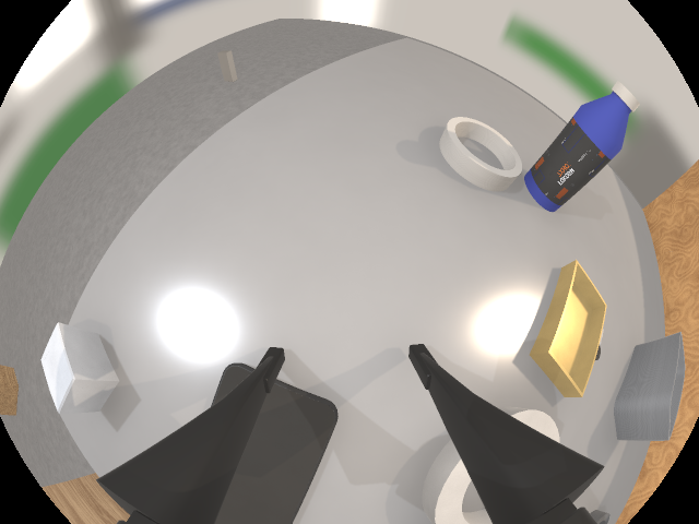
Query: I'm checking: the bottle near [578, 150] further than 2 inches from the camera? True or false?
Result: True.
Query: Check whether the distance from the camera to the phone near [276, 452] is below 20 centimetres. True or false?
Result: True.
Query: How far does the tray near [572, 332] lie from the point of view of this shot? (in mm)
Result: Roughly 149 millimetres.
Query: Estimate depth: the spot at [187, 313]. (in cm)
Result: Roughly 13.6 centimetres.
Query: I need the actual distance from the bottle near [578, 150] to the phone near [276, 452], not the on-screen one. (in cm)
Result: Somewhere around 34.1 centimetres.
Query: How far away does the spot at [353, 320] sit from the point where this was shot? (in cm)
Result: 14.6 centimetres or so.
